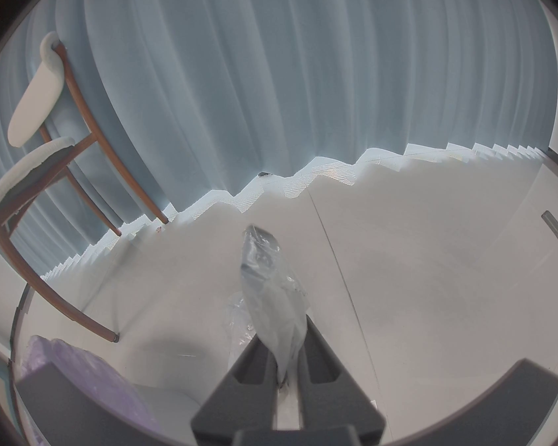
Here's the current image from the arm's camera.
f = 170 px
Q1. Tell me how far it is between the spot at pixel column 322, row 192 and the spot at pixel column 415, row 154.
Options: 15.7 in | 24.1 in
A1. 15.7 in

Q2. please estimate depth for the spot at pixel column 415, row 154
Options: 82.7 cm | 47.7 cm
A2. 47.7 cm

